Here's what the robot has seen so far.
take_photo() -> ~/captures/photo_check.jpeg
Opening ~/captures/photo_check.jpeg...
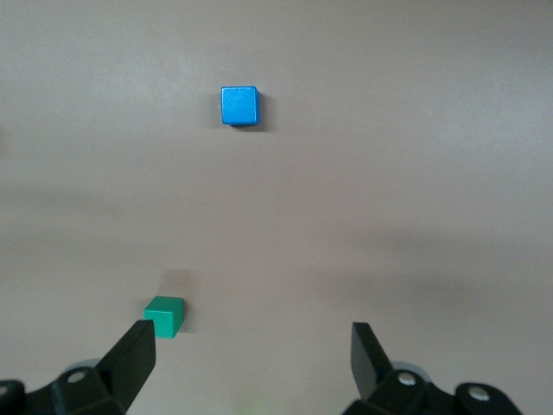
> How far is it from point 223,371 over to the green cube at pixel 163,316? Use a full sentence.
In the real scene, point 223,371 and the green cube at pixel 163,316 are separated by 16.6 cm, point to point.
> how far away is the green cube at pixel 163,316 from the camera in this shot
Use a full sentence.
The depth of the green cube at pixel 163,316 is 54.1 cm.
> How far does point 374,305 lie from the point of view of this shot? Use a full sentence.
The depth of point 374,305 is 57.2 cm.
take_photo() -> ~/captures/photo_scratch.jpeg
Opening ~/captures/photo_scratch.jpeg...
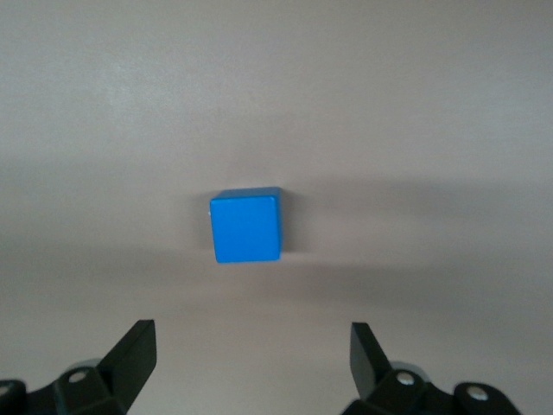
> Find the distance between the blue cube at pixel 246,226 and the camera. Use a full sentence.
Seen from the camera, the blue cube at pixel 246,226 lies at a depth of 24.7 cm.
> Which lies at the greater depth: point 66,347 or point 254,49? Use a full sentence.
Of point 66,347 and point 254,49, the more distant from the viewpoint is point 66,347.
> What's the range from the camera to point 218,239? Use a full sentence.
Seen from the camera, point 218,239 lies at a depth of 24.9 cm.
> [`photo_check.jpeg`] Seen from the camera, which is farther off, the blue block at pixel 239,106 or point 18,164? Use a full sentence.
Between the blue block at pixel 239,106 and point 18,164, the object deeper in the scene is point 18,164.
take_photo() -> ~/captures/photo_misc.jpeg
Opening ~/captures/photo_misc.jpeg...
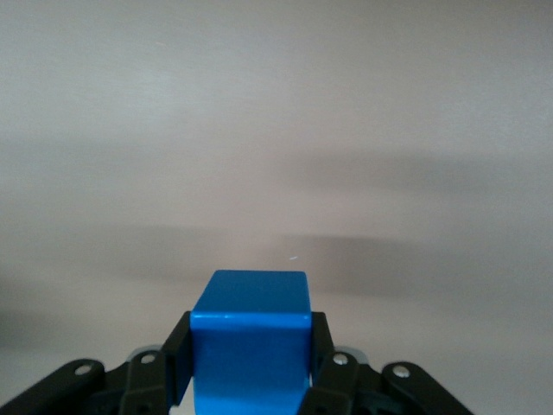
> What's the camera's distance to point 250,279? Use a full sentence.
From the lens, point 250,279 is about 17.4 cm away.
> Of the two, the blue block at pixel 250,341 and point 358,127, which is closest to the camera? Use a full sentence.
Between the blue block at pixel 250,341 and point 358,127, the one closer to the camera is the blue block at pixel 250,341.
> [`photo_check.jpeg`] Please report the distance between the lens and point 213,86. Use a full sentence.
Point 213,86 has a depth from the camera of 50.7 cm.
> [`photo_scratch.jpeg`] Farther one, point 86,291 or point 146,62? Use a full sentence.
Of point 86,291 and point 146,62, the more distant from the viewpoint is point 86,291.
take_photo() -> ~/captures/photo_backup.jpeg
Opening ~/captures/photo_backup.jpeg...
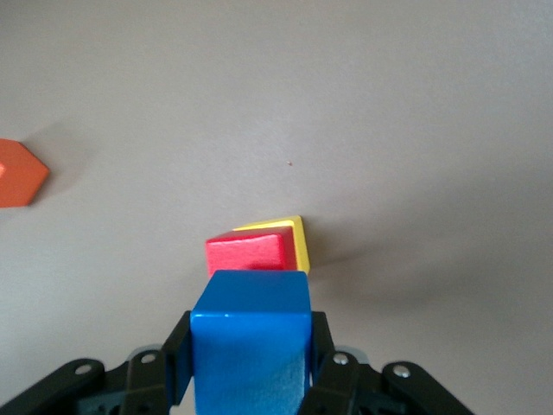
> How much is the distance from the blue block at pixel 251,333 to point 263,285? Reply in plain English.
Straight-line distance, the blue block at pixel 251,333 to point 263,285: 2.9 cm.
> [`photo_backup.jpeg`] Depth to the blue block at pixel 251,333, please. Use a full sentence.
Looking through the camera, the blue block at pixel 251,333 is about 14.1 cm away.
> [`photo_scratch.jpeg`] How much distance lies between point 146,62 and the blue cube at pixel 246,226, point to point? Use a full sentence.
distance from point 146,62 to the blue cube at pixel 246,226 is roughly 15.9 cm
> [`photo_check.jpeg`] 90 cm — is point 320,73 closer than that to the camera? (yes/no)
Yes
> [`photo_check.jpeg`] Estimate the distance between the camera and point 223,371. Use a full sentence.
From the look of it, point 223,371 is 61.1 cm from the camera.
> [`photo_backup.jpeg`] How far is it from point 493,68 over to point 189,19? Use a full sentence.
The distance of point 493,68 from point 189,19 is about 26.3 cm.
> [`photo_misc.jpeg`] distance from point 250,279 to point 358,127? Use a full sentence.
From point 250,279 to point 358,127 it is 16.2 cm.
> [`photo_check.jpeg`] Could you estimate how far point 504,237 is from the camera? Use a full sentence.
The camera is separated from point 504,237 by 53.8 cm.
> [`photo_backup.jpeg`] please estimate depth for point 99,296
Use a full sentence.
The range from the camera to point 99,296 is 33.9 cm.
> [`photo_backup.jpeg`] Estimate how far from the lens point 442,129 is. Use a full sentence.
The estimated depth of point 442,129 from the camera is 27.1 cm.
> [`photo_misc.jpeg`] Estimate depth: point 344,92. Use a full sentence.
In camera coordinates, point 344,92 has a depth of 26.5 cm.
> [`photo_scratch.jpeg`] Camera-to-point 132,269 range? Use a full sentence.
The range from the camera to point 132,269 is 31.2 cm.
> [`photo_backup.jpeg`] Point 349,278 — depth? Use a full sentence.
The distance between the camera and point 349,278 comes out to 29.3 cm.
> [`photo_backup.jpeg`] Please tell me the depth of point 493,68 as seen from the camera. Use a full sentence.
Point 493,68 appears at a camera distance of 26.2 cm.
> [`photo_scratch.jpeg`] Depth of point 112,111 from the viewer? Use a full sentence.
In camera coordinates, point 112,111 has a depth of 28.0 cm.
